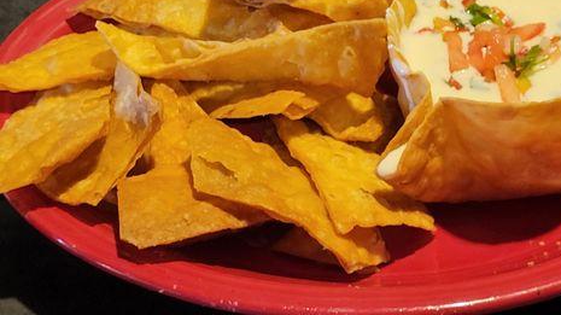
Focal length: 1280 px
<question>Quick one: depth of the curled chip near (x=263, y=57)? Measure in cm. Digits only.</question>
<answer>53.6</answer>
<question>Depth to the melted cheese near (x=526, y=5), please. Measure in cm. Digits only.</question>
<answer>58.4</answer>
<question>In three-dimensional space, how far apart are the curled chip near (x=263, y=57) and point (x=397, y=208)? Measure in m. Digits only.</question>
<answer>0.085</answer>
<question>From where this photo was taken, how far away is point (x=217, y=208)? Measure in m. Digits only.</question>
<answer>0.502</answer>
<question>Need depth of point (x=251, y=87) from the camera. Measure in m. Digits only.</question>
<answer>0.549</answer>
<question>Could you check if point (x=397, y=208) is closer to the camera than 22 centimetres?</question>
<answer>no</answer>
